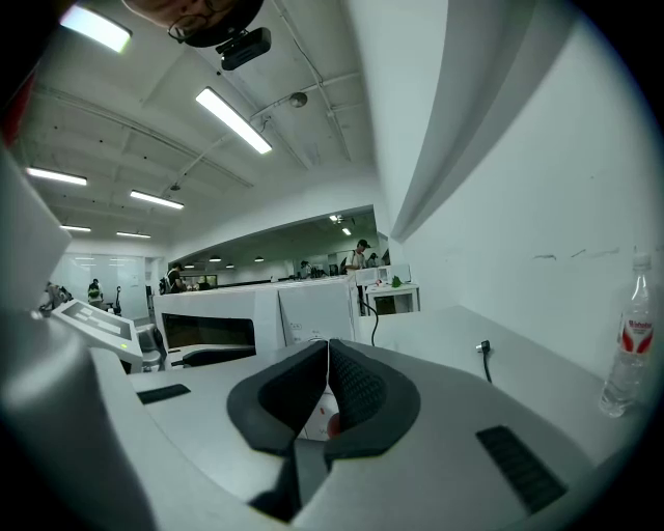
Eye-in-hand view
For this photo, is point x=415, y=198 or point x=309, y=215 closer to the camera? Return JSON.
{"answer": "point x=415, y=198"}
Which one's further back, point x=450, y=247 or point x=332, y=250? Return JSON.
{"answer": "point x=332, y=250"}
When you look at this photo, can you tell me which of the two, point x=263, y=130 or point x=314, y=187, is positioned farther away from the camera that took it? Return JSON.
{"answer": "point x=314, y=187"}
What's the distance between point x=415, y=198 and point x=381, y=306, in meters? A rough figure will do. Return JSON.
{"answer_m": 2.5}
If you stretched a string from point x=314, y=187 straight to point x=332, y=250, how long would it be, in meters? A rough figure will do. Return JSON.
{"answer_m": 2.2}
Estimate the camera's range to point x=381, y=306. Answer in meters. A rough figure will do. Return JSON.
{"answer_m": 3.1}
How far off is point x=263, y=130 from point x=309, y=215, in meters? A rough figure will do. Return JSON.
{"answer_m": 1.6}
